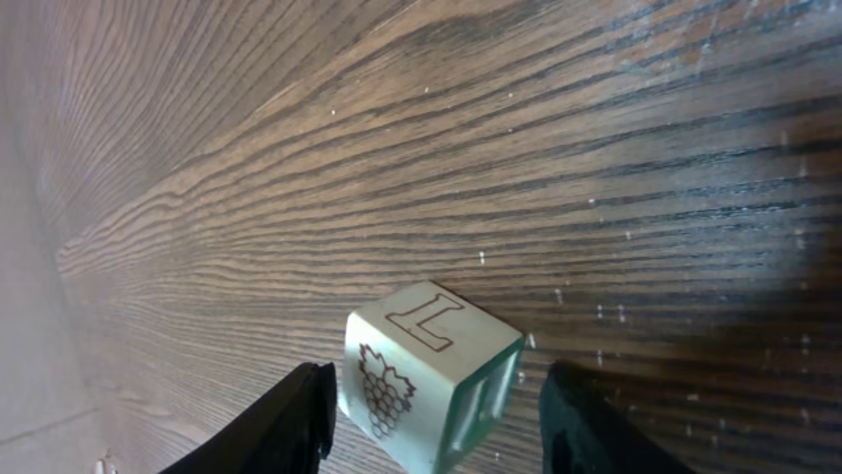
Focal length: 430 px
- State the lateral offset of the pale wooden cube at pixel column 430, row 349 with respect to the gripper tips.
- 0.3cm to the right
- Let me know the depth of the pale wooden cube at pixel column 430, row 349.
- 9.0cm
- How far above or below the gripper's pointing line does the pale wooden cube at pixel column 430, row 349 sit in the in-hand camera?
- 1.2cm up
